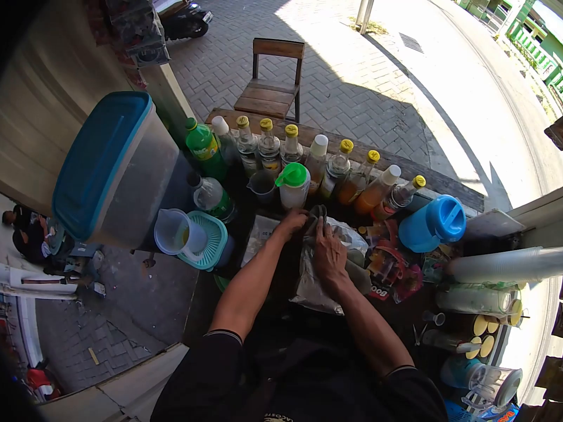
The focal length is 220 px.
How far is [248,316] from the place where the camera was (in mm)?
356

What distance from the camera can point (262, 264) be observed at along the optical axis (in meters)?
0.440

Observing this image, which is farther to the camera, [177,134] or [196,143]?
[177,134]

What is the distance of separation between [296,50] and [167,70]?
0.826m

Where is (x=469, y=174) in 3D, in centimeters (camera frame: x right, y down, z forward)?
(192.6, -39.9, 160.1)

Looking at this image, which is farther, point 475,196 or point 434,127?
point 434,127

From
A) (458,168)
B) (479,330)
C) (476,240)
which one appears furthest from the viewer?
(458,168)

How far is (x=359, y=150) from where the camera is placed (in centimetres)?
61.4

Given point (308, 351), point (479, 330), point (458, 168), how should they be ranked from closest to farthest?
point (308, 351)
point (479, 330)
point (458, 168)

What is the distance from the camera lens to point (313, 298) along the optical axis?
55.8 cm

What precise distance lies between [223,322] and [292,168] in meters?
0.347

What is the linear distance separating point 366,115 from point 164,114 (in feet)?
6.074

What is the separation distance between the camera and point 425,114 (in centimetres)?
186.7

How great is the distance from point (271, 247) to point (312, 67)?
2.303 m

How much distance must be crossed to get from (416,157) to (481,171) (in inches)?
37.41

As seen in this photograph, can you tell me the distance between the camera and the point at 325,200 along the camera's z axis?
670 mm

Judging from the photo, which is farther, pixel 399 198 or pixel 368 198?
pixel 368 198

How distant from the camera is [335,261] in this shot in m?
0.482

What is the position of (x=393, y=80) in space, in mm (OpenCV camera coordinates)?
(1287, -1575, 1986)

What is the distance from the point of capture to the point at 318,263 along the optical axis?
0.503 metres

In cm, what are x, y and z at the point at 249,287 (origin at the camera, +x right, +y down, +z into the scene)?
(-6.2, 14.3, 39.1)

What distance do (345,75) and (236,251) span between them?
2318 millimetres

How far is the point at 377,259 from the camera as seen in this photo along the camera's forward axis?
0.613 metres
